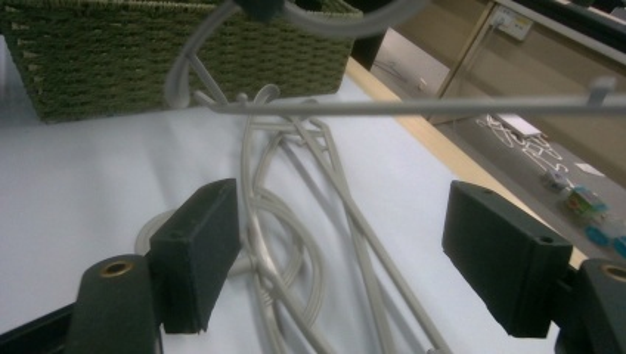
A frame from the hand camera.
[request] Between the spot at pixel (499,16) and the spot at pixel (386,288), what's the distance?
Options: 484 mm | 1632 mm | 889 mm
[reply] 1632 mm
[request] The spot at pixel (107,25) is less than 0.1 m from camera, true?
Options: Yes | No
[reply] No
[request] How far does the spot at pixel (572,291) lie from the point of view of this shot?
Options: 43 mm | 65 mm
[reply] 65 mm
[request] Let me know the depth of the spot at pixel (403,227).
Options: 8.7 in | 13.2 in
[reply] 13.2 in
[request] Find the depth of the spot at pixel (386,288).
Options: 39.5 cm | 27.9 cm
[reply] 27.9 cm
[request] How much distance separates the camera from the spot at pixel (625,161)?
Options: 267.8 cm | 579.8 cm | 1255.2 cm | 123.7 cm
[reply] 123.7 cm
